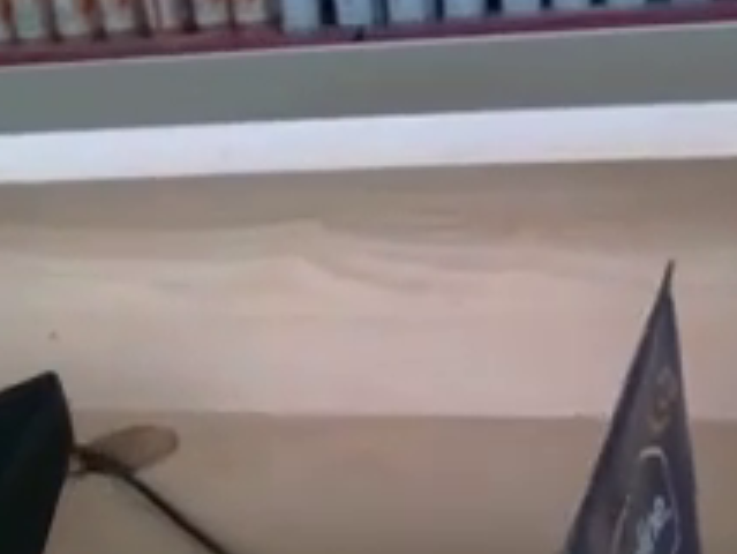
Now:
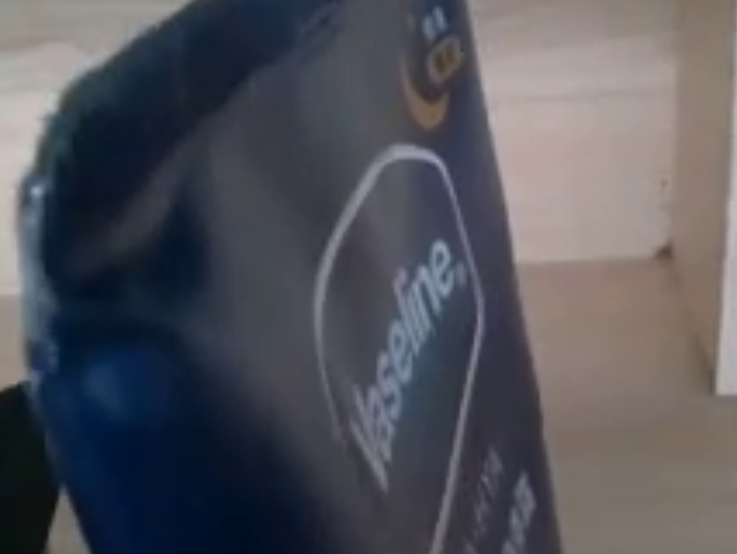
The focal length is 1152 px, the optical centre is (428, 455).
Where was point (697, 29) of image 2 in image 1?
out of view
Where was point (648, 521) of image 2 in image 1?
out of view
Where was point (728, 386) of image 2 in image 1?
out of view
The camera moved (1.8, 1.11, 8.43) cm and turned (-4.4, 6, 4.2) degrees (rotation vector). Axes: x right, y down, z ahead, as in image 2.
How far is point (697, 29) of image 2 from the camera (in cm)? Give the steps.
In image 1: out of view, so can't triangulate
Estimated depth: about 34.2 cm
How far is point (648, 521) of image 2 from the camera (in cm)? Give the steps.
In image 1: out of view, so can't triangulate
Estimated depth: about 31.3 cm
